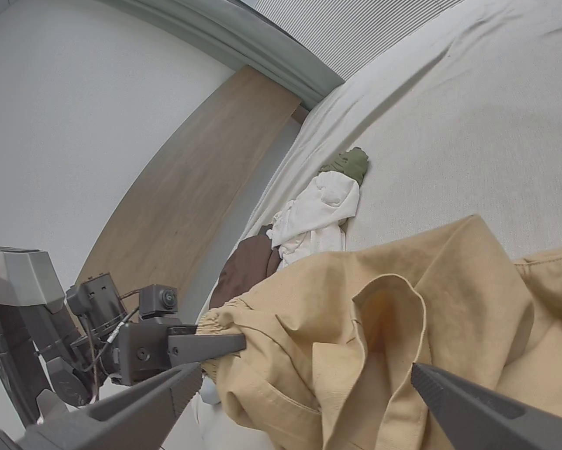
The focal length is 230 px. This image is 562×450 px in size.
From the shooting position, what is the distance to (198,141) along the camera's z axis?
963 mm

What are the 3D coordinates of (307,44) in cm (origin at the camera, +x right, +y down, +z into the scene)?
(11.5, -94.7, 102.0)

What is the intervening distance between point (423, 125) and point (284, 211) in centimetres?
32.9

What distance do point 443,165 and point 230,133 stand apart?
981 millimetres

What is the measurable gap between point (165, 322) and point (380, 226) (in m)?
0.263

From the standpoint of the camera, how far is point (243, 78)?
1.136 metres

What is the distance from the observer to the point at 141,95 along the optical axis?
94.7 cm

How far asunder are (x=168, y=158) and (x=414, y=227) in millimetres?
958

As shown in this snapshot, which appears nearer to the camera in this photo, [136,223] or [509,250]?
[509,250]

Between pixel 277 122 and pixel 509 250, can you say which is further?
pixel 277 122

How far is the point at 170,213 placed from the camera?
85.2 cm

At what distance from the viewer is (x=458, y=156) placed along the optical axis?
210 mm

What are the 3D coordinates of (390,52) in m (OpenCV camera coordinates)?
(0.404, -0.691, 0.712)

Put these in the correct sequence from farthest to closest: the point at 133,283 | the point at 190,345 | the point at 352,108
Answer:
the point at 133,283
the point at 352,108
the point at 190,345

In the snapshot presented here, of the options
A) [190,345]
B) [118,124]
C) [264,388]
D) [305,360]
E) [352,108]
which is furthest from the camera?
[118,124]

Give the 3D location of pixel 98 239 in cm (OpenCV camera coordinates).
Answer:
(-68.3, 3.6, 72.4)

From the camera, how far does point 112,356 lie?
17.7 cm

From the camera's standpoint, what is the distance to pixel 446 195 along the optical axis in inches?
7.92

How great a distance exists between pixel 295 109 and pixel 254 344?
132.6 centimetres

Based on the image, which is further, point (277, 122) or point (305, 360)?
point (277, 122)

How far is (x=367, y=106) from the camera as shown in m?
0.545

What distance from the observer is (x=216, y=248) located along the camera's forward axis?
0.903 metres

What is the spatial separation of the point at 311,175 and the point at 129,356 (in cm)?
52.0
